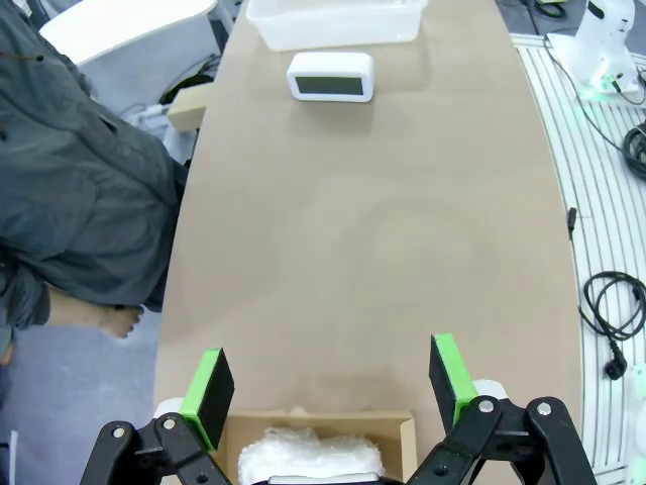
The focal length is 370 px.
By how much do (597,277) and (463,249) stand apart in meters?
0.312

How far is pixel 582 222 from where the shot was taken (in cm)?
57.6

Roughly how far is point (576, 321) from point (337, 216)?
1.212 ft

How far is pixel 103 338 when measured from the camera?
1.568 meters

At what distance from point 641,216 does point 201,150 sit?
34.54 inches

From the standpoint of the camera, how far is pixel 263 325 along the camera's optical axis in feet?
1.587

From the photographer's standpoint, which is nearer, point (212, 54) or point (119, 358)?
point (119, 358)

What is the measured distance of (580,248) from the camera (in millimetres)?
563

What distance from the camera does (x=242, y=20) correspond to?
0.726 m

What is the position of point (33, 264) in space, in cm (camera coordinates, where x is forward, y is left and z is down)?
(46.5, 47.7, 2.6)

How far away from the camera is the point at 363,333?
45.9 cm

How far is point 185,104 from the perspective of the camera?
1.565m

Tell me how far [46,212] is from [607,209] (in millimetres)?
982

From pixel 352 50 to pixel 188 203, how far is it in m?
0.410

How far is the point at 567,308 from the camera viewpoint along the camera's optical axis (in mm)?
418

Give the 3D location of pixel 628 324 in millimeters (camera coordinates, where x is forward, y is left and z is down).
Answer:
(477, -529, 134)

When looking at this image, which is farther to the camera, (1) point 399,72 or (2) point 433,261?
(1) point 399,72

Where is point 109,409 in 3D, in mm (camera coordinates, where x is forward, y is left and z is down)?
(1438, 1045, 777)

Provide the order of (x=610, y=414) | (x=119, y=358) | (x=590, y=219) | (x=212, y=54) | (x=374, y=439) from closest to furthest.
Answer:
1. (x=374, y=439)
2. (x=610, y=414)
3. (x=590, y=219)
4. (x=119, y=358)
5. (x=212, y=54)

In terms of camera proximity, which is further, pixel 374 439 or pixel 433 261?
pixel 433 261

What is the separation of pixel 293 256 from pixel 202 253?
144 millimetres

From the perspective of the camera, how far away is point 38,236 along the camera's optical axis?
43.8 centimetres

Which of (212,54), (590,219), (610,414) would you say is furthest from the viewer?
(212,54)
